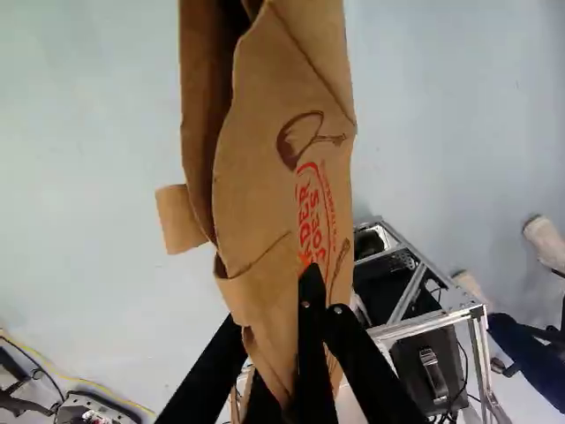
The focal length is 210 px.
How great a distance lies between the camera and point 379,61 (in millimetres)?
694

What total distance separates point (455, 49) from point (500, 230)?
28.35 inches

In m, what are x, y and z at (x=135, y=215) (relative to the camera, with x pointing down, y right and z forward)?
(-0.024, -0.681, 0.927)

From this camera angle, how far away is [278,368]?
0.099 m

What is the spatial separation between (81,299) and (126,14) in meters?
1.322

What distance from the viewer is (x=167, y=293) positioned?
1070 mm

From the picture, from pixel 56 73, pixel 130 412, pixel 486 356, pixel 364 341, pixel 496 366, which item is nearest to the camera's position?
pixel 364 341

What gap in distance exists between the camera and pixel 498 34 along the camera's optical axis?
2.121 ft

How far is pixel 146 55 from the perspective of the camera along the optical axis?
0.718 m

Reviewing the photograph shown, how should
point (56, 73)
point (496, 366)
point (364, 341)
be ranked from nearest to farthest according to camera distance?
1. point (364, 341)
2. point (56, 73)
3. point (496, 366)

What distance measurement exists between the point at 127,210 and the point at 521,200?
1639mm

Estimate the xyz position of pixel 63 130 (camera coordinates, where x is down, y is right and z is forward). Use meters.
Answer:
(-0.364, -0.902, 0.812)

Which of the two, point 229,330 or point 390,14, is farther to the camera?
point 390,14

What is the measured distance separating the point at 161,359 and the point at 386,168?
157.6 cm

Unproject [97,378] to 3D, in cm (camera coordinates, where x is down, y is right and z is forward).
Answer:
(101.6, -124.7, 132.6)

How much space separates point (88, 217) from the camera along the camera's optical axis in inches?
36.96

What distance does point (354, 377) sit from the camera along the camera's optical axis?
0.103 metres

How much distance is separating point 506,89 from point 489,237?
559 mm

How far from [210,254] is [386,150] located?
86.6 centimetres

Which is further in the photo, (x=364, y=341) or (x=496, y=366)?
(x=496, y=366)

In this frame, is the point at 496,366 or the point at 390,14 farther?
the point at 496,366

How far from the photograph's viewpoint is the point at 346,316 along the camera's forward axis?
0.392 feet

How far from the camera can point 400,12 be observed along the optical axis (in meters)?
0.645
